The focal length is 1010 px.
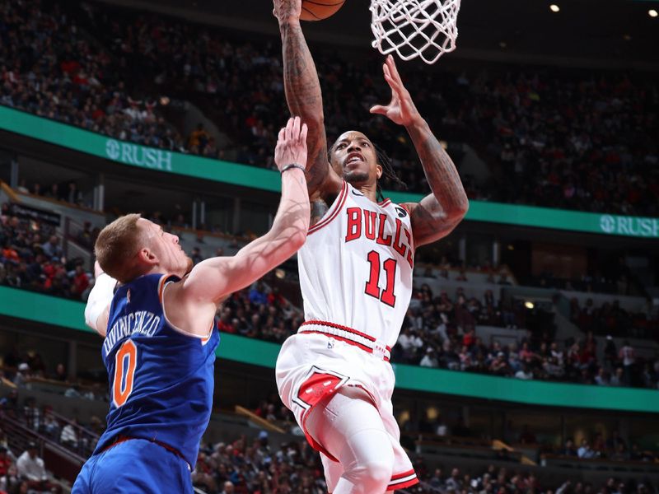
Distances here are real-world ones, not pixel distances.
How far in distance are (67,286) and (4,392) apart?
3710mm

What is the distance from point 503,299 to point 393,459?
26198 millimetres

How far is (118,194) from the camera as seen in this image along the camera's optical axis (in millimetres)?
31047

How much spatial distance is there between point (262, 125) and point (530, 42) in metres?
11.3

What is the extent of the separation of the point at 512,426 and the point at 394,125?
10656 mm

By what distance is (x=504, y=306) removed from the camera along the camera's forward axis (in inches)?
1187

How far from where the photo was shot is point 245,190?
3127 cm

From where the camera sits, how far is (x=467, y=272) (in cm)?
3188

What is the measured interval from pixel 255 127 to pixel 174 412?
2811cm

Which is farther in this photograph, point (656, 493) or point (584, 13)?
point (584, 13)

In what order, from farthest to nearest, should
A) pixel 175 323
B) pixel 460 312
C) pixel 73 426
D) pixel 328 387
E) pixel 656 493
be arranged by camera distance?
pixel 460 312 → pixel 656 493 → pixel 73 426 → pixel 328 387 → pixel 175 323

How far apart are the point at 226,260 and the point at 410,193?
89.1ft

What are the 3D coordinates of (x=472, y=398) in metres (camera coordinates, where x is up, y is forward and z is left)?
(-4.27, 28.66, -4.04)

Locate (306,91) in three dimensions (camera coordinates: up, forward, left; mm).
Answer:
(853, 5574, 124)

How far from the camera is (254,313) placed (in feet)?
84.0

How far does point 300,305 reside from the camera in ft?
92.4

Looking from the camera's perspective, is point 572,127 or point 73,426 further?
point 572,127

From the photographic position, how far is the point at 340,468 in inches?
218

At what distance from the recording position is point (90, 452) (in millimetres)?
17188

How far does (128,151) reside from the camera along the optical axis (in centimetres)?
2797

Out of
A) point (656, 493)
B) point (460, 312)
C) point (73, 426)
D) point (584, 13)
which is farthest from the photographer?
point (584, 13)

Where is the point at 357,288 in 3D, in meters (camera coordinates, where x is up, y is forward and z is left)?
(-0.23, 5.68, -0.16)
